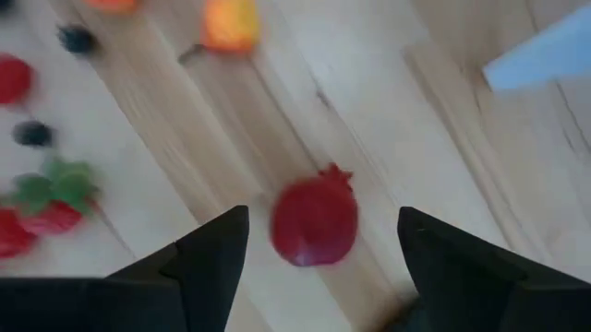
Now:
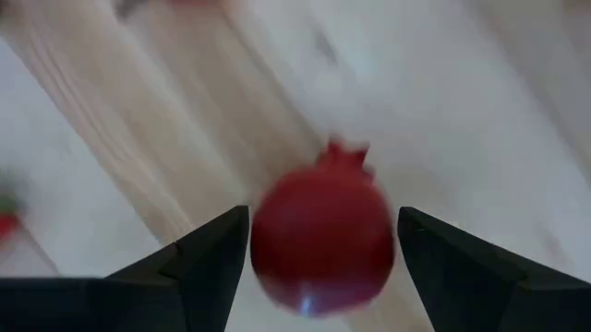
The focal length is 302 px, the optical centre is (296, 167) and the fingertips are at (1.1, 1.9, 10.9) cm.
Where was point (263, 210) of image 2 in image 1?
[277, 206]
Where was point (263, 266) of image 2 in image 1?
[276, 238]
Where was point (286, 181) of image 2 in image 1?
[295, 188]
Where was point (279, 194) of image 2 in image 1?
[289, 197]
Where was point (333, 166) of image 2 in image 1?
[328, 182]
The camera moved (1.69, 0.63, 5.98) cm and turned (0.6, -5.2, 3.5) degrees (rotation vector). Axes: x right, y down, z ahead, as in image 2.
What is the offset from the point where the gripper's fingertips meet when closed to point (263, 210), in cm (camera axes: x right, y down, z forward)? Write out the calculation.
Same point in image 1: (277, 206)
Lens distortion: small
Without the rotation = (277, 206) rotated by (-0.6, 5.2, -3.5) degrees = (307, 209)
Parallax in x = 307 - 263 = 44 px
Pixels from centre = 307 - 296 = 11 px
Depth = (focal length * move right - pixels from centre * move ahead) / parallax = (302 * 1.69 - 11 * 5.98) / 44 = (510.38 - 65.78) / 44 = 444.6 / 44 = 10.1 cm
Right of the camera = (x - centre x) * depth / focal length = (263 - 296) * 10.1 / 302 = -1.1 cm
Down from the camera = (y - centre y) * depth / focal length = (210 - 167) * 10.1 / 302 = 1.4 cm
Offset = (right, down, depth) - fingertips = (-1.1, 1.4, 10.1) - (1.1, 1.9, 10.9) = (-2.2, -0.5, -0.8) cm
Would closing now pinch that exact spot? maybe
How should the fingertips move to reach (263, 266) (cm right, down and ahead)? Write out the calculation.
Same point in image 1: (276, 238)
Lens distortion: small
Without the rotation = (276, 238) rotated by (-0.6, 5.2, -3.5) degrees = (308, 242)
Parallax in x = 308 - 263 = 45 px
Pixels from centre = 308 - 296 = 12 px
Depth = (focal length * move right - pixels from centre * move ahead) / parallax = (302 * 1.69 - 12 * 5.98) / 45 = (510.38 - 71.76) / 45 = 438.62 / 45 = 9.7 cm
Right of the camera = (x - centre x) * depth / focal length = (263 - 296) * 9.7 / 302 = -1.1 cm
Down from the camera = (y - centre y) * depth / focal length = (266 - 167) * 9.7 / 302 = 3.2 cm
Offset = (right, down, depth) - fingertips = (-1.1, 3.2, 9.7) - (1.1, 1.9, 10.9) = (-2.2, 1.3, -1.2) cm
Would closing now pinch that exact spot? maybe
